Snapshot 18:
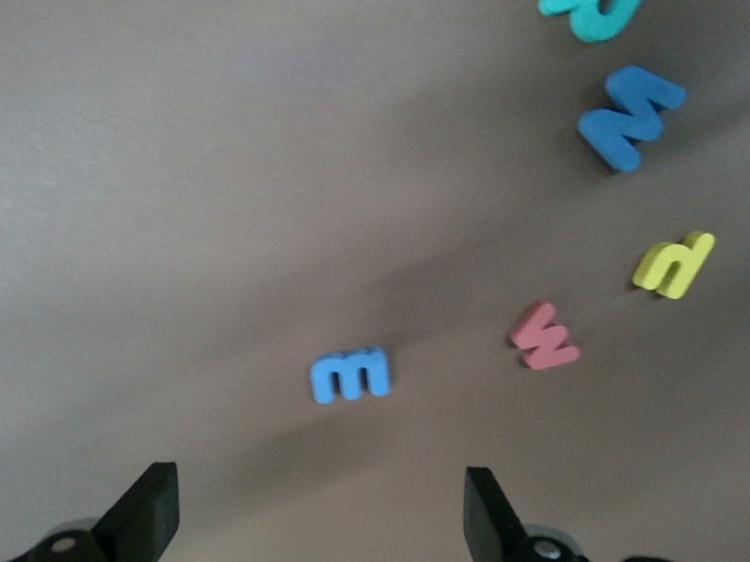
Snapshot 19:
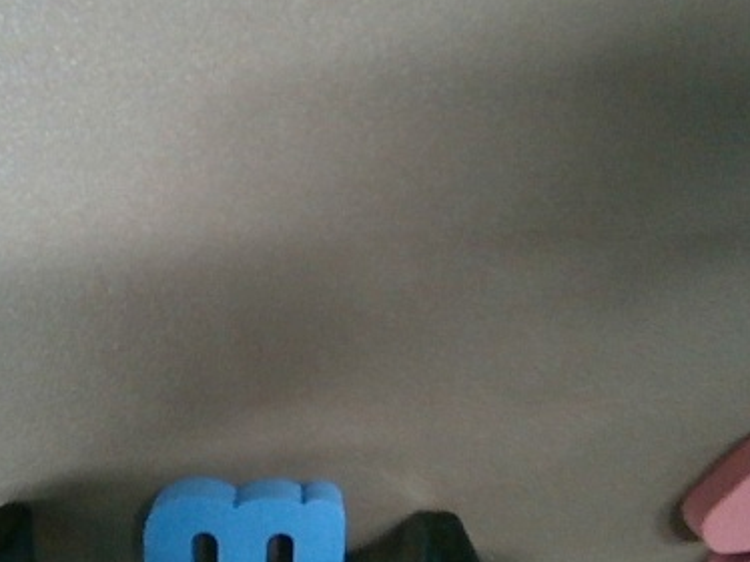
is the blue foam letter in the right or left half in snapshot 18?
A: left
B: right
B
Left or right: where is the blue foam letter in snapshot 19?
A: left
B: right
A
